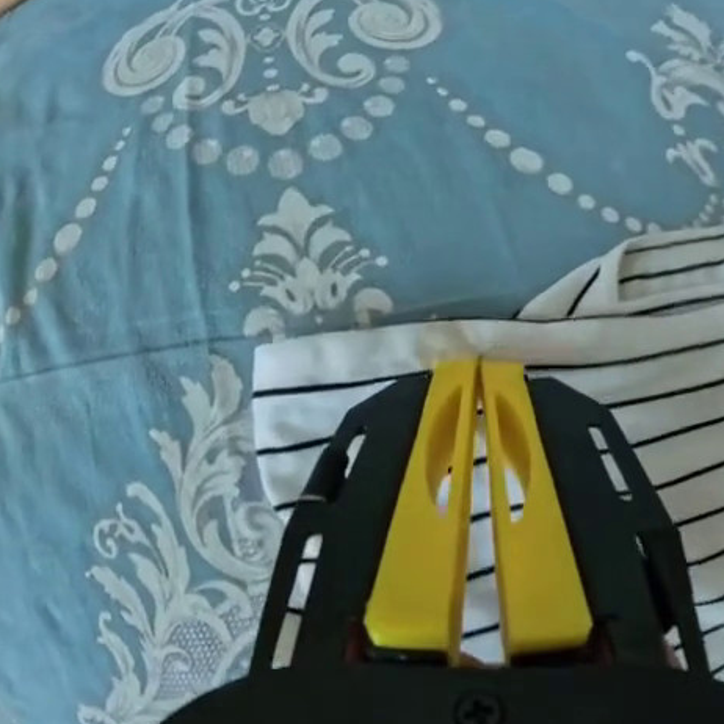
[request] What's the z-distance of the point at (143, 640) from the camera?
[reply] about 239 millimeters
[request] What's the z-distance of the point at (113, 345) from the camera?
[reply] about 290 millimeters
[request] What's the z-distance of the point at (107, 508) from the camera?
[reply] about 263 millimeters
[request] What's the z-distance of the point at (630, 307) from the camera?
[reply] about 260 millimeters
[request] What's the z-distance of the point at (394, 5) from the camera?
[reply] about 367 millimeters
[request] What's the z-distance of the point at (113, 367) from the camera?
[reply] about 286 millimeters
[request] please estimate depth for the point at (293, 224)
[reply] about 307 millimeters
